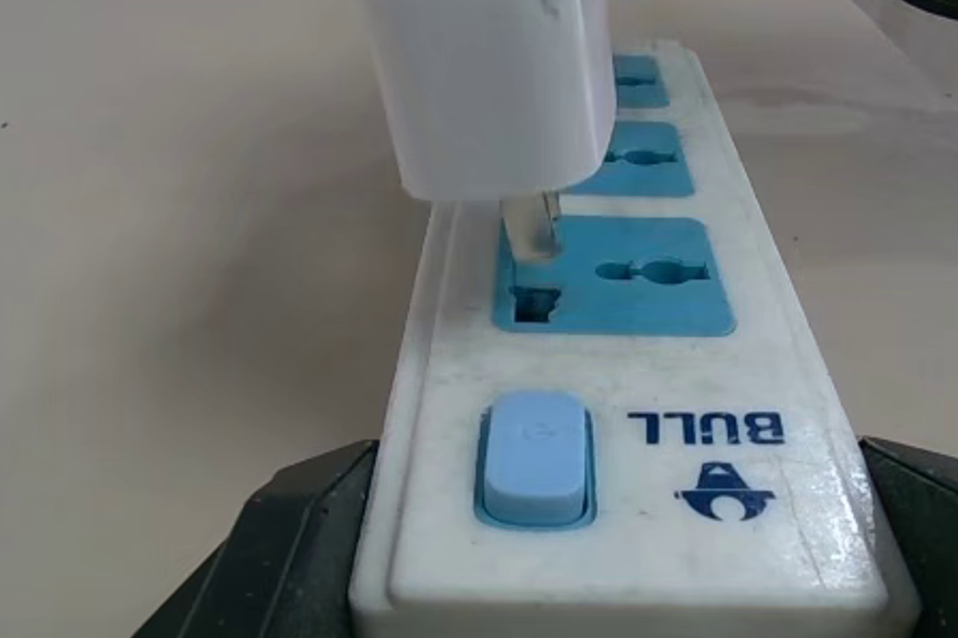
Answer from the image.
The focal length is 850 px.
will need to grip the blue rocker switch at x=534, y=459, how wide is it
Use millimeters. ~12 mm
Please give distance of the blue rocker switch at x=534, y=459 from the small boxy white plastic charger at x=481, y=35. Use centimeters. ~4.2 cm
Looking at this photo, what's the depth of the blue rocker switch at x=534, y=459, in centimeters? ~9.0 cm
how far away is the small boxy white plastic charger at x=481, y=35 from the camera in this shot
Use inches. ~3.1 in
